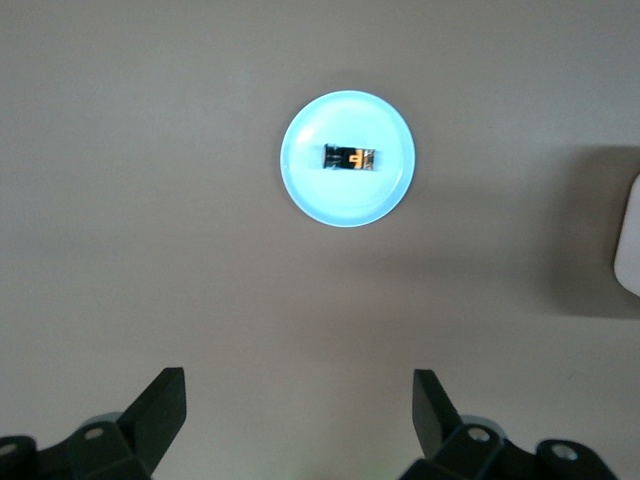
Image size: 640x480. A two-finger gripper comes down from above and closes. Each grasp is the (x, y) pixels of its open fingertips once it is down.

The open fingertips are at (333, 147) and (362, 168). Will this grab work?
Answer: No

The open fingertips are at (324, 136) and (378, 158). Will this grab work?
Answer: Yes

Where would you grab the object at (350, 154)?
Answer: [[347, 176], [348, 139]]

